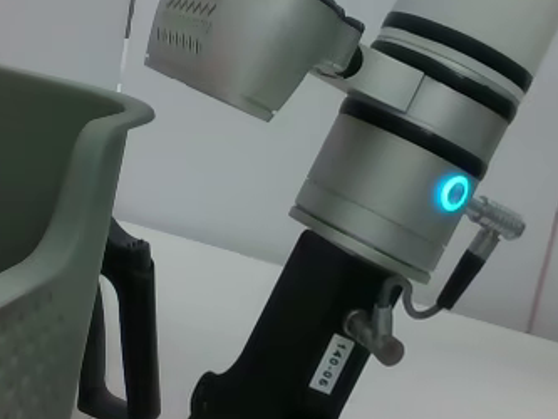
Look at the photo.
Operator: What's the depth of pixel (x=498, y=263) in this frame?
Options: 0.89 metres | 1.60 metres | 0.49 metres | 0.27 metres
Robot: 0.89 metres
Operator: Find the depth of pixel (x=149, y=354).
Options: 0.33 metres | 0.14 metres | 0.22 metres | 0.49 metres
Robot: 0.49 metres
Operator: Pixel (x=458, y=84) or pixel (x=262, y=277), which one's closer?
Options: pixel (x=458, y=84) | pixel (x=262, y=277)
Robot: pixel (x=458, y=84)
